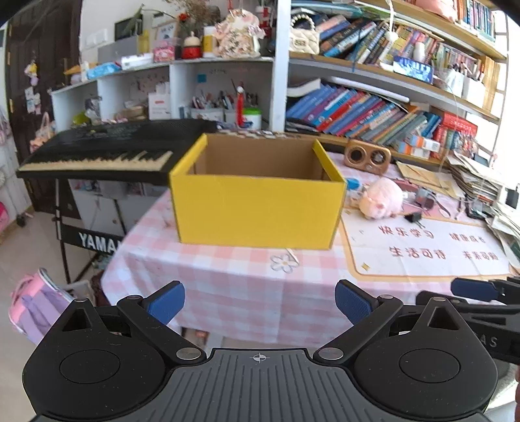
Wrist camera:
(1) Which is the smaller physical object here, the cardboard box at (252, 192) or the pink plush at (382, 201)?
Solution: The pink plush.
(2) In this wrist photo, which way must the pink plush be shifted sideways to sit at the horizontal centre?
Solution: Left.
(3) Which horizontal direction in the frame leads the pink plush to the cardboard box at (252, 192)?
Solution: Left.
